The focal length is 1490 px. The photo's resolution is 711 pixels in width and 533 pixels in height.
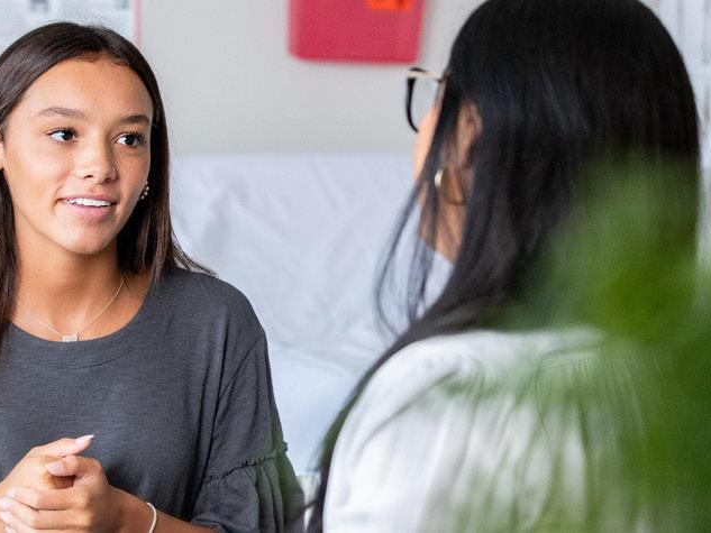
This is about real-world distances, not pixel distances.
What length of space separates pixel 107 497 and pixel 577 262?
114cm

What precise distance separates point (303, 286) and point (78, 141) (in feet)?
4.50

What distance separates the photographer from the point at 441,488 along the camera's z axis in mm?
296

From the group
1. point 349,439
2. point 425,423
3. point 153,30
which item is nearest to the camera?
point 425,423

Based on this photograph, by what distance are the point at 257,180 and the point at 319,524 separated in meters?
2.21

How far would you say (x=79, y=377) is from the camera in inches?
58.1

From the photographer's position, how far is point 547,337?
0.92ft

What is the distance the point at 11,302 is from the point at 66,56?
257 millimetres

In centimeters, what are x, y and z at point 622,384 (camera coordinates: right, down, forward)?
(4, 2, 24)

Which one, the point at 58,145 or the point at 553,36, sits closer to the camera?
the point at 553,36

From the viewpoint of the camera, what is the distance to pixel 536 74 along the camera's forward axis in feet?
2.87

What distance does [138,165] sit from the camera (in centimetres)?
153

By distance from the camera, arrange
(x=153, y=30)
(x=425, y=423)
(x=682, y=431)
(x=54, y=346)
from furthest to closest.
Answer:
(x=153, y=30) → (x=54, y=346) → (x=425, y=423) → (x=682, y=431)

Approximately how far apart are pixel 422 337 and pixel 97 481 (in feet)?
1.98

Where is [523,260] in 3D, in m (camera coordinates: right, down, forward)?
(0.10, 0.00, 0.86)

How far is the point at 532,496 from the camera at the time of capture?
0.85ft

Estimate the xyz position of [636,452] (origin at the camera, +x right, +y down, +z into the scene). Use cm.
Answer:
(5, 3, 24)

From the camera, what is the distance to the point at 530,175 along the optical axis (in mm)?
881

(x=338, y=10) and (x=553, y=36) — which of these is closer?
(x=553, y=36)

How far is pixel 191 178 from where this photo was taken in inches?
118

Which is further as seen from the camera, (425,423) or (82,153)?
(82,153)

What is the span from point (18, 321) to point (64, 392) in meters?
0.10

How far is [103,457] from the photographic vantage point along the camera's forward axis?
4.75 feet
